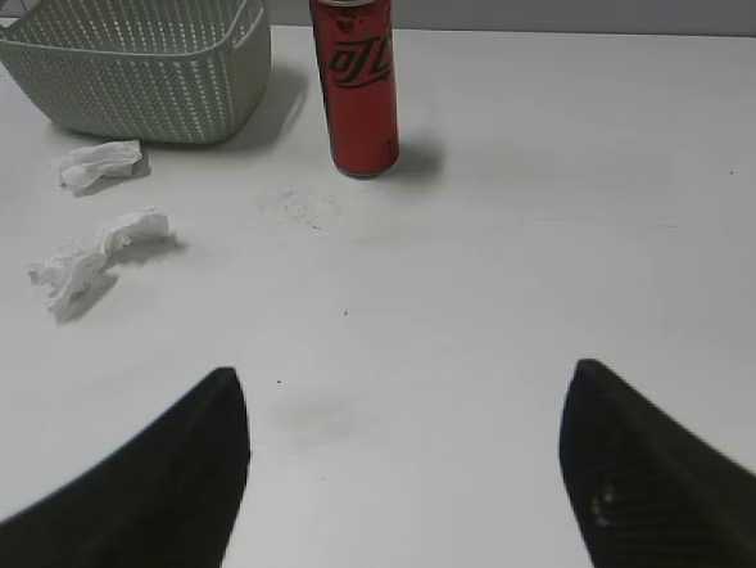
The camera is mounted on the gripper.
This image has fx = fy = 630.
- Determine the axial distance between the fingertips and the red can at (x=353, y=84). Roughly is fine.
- 38 centimeters
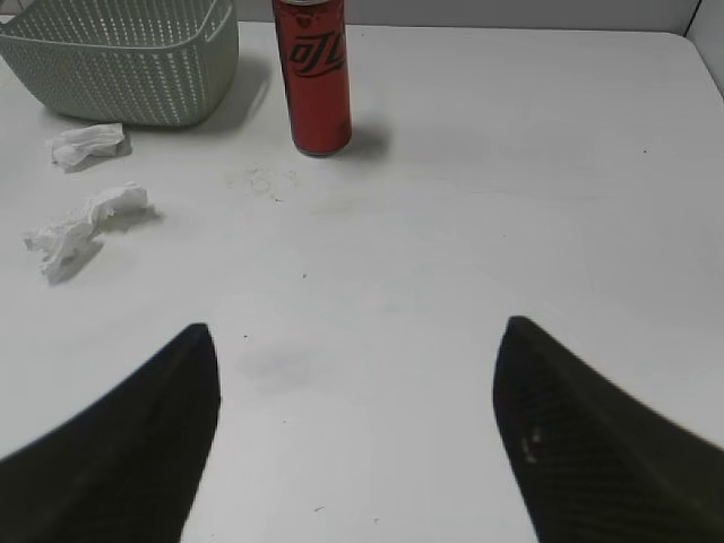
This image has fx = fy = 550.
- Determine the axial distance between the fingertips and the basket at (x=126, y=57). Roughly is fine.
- 41 centimeters
